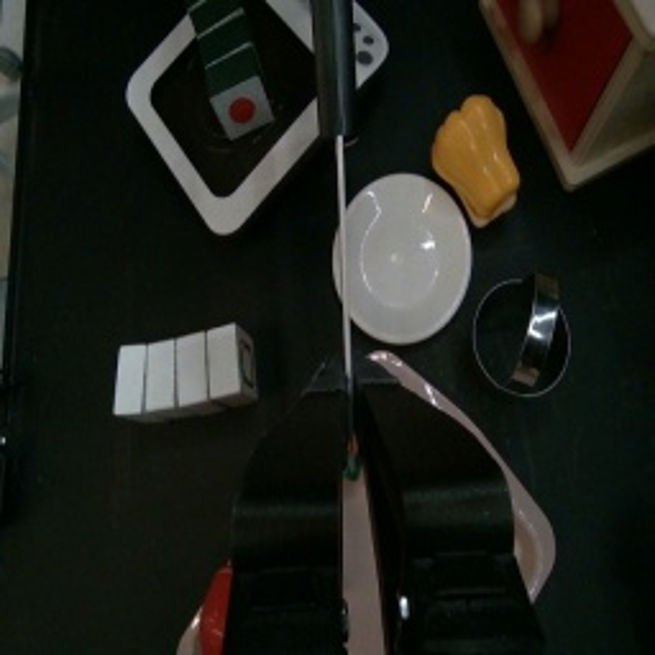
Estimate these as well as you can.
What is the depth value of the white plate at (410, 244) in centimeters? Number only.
30.2
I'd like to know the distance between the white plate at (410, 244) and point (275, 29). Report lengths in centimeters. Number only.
18.2
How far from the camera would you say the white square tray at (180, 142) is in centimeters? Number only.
32.9
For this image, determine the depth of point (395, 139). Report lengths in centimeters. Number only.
32.8
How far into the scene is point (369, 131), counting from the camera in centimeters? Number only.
33.3
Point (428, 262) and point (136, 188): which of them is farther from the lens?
point (136, 188)
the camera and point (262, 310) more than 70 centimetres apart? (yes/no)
no
